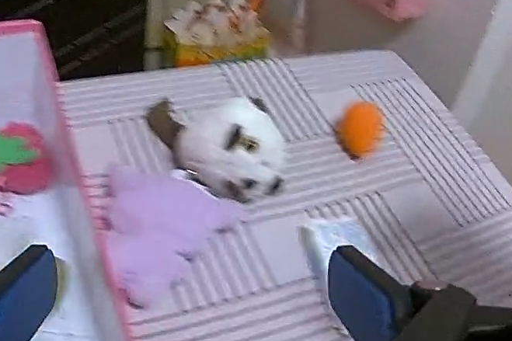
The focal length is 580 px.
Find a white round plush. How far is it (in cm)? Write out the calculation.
Pixel: (233, 151)
Edges: (192, 115), (281, 184)
Apparent size = √((281 − 192)² + (184 − 115)²) = 113 px
True size ≈ 8.4 cm
Depth = focal length × true size / apparent size = 580 × 8.4 / 113 = 43.1 cm
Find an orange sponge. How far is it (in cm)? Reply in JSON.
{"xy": [363, 127], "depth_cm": 49.0}
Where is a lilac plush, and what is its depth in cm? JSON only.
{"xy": [164, 217], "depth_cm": 38.7}
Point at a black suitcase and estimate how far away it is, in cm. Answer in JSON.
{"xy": [91, 0], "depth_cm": 102.1}
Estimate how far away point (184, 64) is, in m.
1.395
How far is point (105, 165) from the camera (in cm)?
46.4
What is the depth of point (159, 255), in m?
0.371
